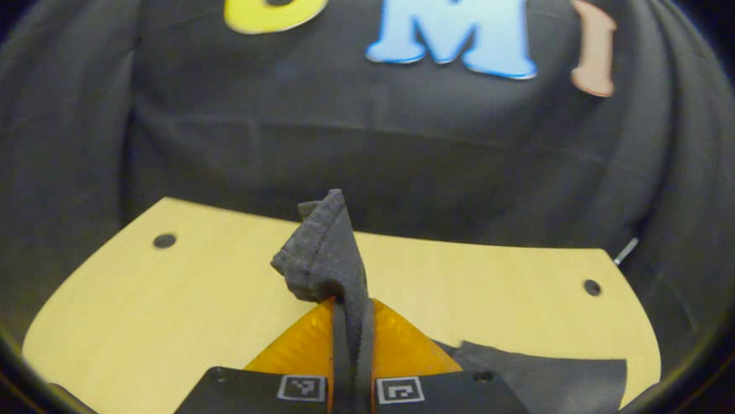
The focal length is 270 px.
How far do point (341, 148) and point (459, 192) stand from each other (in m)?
0.303

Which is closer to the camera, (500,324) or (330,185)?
(500,324)

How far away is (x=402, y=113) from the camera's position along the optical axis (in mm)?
541

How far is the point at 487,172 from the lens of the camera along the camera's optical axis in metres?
0.578

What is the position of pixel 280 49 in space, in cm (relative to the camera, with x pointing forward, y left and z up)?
(49.1, 19.5, 40.5)

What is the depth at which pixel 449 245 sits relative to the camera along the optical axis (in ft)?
1.805

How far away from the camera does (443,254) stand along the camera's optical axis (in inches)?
20.37

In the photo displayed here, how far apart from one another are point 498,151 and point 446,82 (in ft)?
0.687

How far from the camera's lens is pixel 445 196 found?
2.057 ft

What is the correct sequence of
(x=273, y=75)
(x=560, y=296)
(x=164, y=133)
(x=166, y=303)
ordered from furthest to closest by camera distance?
(x=164, y=133) > (x=273, y=75) > (x=560, y=296) > (x=166, y=303)

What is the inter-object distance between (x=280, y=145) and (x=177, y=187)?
0.462m

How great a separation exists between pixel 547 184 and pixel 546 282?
0.282 meters

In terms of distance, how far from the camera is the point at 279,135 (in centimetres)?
60.8

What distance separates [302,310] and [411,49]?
0.579 m

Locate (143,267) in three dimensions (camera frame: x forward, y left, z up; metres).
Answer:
(0.365, 0.420, -0.139)

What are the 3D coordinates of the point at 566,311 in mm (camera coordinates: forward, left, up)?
(370, -380, -230)

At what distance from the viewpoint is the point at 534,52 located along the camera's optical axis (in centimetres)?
40.5

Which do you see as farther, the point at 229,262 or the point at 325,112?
the point at 325,112

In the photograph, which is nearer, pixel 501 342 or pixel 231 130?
pixel 501 342

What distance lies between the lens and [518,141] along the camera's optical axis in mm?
525

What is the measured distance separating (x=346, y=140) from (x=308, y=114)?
113 mm

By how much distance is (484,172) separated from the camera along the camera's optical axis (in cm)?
57.9

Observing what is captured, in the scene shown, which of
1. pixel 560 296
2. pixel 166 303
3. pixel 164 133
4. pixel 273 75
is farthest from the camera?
pixel 164 133
